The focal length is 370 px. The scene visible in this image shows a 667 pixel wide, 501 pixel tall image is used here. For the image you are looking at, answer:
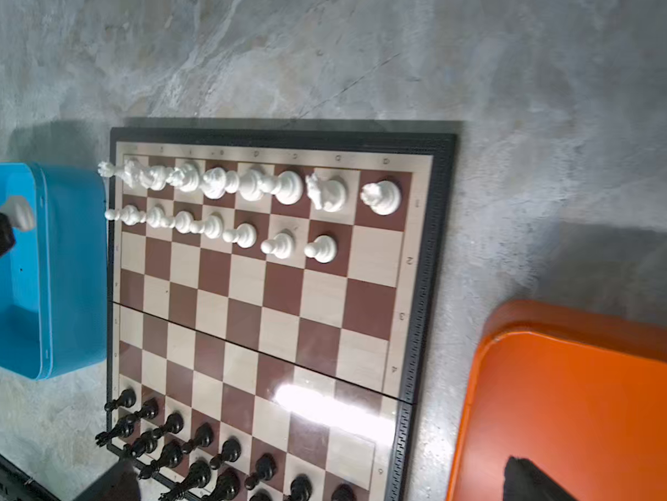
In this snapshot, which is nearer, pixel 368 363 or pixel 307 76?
pixel 368 363

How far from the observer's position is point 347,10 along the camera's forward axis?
242 mm

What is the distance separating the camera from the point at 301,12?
0.256 m

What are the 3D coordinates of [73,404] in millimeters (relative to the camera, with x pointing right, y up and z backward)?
(-296, -164, -402)

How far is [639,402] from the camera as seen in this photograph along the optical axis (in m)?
0.184

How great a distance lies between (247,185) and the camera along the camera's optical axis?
0.810 feet

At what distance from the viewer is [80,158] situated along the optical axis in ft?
1.216

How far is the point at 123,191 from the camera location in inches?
12.60

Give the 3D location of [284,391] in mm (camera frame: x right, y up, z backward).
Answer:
(-35, -93, -257)

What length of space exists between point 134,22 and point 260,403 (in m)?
0.319

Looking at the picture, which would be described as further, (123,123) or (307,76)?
(123,123)

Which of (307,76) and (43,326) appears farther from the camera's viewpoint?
(43,326)

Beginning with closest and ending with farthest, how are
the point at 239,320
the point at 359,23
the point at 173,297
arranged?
the point at 359,23
the point at 239,320
the point at 173,297

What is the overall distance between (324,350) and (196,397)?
0.423 feet

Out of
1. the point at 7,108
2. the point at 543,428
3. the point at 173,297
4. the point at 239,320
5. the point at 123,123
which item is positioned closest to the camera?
the point at 543,428

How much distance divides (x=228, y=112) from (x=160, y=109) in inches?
2.96

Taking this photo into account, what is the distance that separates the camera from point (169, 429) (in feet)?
0.971

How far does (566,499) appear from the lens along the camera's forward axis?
81mm

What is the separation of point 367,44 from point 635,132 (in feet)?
0.488

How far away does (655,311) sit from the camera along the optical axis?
18.3 centimetres

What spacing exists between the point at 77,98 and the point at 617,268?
45.8 cm

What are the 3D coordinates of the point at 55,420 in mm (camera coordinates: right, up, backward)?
(-331, -190, -420)

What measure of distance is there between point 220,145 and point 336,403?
0.619ft
